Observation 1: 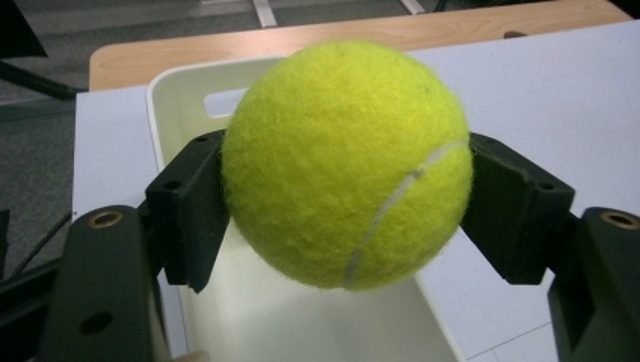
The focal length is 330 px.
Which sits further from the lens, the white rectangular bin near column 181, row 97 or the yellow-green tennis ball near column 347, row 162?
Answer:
white rectangular bin
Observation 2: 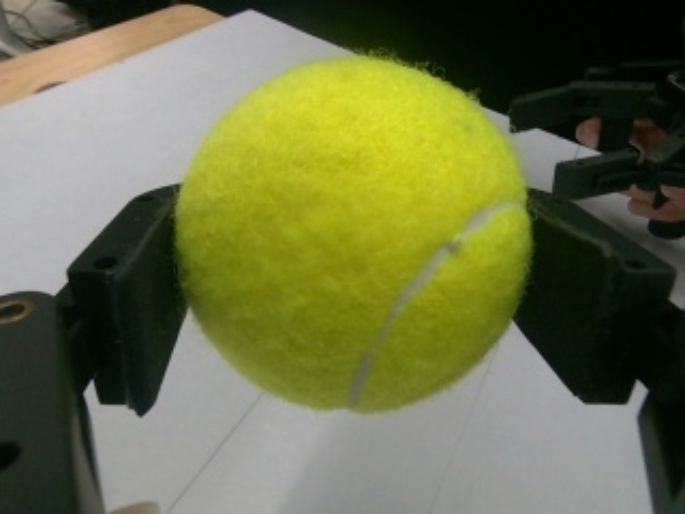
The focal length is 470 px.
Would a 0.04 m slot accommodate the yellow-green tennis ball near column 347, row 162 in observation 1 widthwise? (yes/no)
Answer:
no
